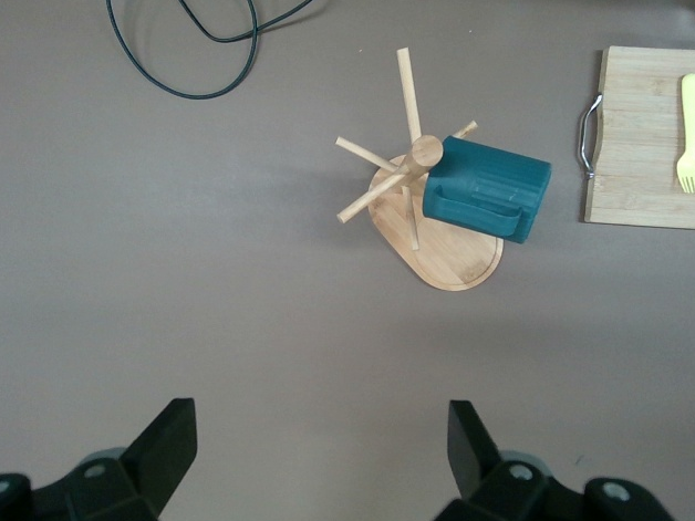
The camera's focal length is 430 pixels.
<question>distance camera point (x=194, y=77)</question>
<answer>approx. 62.1cm</answer>
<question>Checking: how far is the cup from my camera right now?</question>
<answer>approx. 37.1cm</answer>
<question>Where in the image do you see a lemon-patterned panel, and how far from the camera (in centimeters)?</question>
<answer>can't see any lemon-patterned panel</answer>
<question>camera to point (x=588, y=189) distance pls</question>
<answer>approx. 60.6cm</answer>
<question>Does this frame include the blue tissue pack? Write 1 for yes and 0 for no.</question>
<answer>0</answer>
